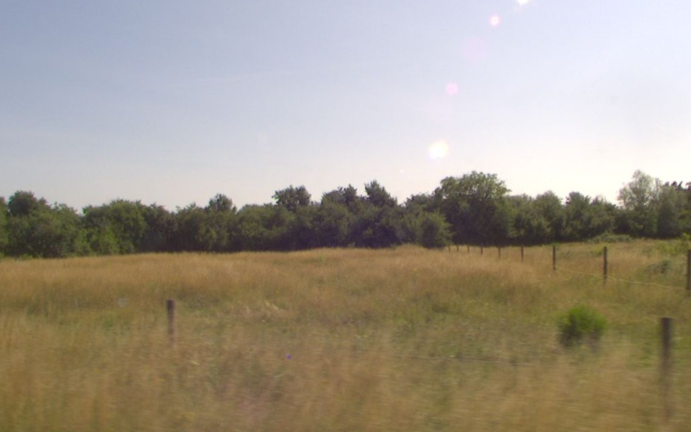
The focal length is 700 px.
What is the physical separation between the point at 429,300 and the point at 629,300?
259 inches

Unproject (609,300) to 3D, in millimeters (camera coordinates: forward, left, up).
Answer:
(23221, -8752, -2689)

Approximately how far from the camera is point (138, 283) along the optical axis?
2745cm

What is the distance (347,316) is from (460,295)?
25.2 ft

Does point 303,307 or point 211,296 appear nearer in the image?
point 303,307

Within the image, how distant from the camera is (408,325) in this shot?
18942 mm

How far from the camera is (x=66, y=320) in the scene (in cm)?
2155

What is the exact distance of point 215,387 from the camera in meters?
9.07

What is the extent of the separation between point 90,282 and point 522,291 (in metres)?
17.2

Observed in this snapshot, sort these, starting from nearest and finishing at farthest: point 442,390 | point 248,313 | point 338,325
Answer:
1. point 442,390
2. point 338,325
3. point 248,313

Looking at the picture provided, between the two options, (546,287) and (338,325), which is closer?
(338,325)

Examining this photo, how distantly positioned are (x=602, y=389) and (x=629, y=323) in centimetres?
1226

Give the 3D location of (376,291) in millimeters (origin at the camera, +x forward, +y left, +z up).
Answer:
(28078, -1253, -2925)

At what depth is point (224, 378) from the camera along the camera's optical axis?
9160mm

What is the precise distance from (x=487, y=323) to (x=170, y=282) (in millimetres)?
17516

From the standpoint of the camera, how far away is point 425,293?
27.0 metres

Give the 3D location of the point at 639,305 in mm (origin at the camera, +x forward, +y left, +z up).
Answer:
(20974, -8804, -2577)

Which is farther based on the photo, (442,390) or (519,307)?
(519,307)

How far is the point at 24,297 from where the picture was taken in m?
25.2

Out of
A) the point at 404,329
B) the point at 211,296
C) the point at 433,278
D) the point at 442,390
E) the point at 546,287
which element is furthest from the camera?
the point at 433,278

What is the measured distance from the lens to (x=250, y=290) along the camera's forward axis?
2945cm

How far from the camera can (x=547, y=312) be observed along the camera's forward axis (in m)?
21.8

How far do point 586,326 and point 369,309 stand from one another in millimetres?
7111
